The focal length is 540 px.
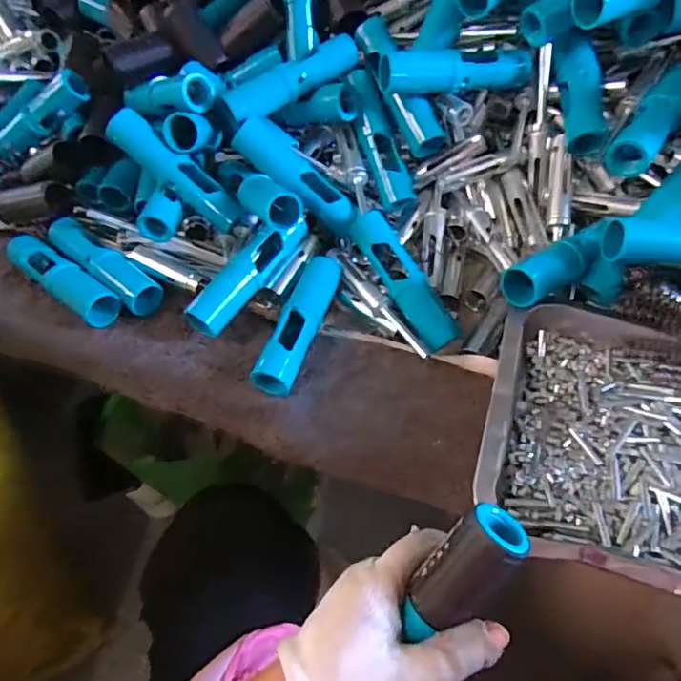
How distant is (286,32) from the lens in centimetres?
47.3

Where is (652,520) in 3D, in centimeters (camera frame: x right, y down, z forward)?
(18.5, 10.7, 31.8)

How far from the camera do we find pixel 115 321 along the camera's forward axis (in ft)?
1.414

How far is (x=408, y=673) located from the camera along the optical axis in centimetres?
25.1

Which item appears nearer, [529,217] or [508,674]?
[529,217]

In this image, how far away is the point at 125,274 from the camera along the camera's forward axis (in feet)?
1.423

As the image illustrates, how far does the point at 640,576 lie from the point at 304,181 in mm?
350

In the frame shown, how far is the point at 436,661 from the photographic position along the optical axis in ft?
0.829

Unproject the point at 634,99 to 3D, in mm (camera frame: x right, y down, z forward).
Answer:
(231, -189, 420)

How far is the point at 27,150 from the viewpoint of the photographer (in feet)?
1.747

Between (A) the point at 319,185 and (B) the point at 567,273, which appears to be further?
(A) the point at 319,185

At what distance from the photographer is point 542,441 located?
356mm

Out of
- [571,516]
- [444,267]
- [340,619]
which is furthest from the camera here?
[444,267]

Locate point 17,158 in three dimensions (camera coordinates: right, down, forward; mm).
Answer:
(-319, -179, 529)

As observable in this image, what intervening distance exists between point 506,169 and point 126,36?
44.4cm

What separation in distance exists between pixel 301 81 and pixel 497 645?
418 millimetres

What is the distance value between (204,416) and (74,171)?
260mm

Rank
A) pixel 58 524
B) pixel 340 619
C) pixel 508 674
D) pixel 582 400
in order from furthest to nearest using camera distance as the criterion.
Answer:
1. pixel 508 674
2. pixel 58 524
3. pixel 582 400
4. pixel 340 619

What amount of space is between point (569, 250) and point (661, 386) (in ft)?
0.361

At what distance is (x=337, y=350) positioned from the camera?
40.9cm

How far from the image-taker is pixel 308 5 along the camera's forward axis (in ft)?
1.519

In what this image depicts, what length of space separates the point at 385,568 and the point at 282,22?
17.58 inches
